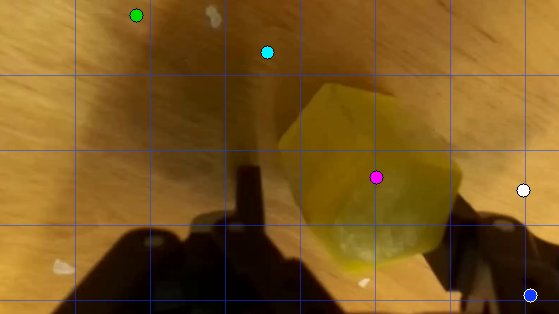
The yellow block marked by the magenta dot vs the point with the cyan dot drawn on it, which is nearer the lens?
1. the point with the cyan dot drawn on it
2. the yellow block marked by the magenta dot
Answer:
2.
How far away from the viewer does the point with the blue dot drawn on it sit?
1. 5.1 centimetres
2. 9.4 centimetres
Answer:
2.
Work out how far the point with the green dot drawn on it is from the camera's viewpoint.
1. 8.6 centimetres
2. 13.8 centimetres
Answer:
2.
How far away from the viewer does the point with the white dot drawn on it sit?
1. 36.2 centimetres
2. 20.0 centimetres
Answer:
2.
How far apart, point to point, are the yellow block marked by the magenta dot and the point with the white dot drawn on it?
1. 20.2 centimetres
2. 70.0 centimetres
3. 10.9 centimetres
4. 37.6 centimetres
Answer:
3.
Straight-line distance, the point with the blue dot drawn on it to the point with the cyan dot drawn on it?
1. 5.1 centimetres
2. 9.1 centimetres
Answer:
2.
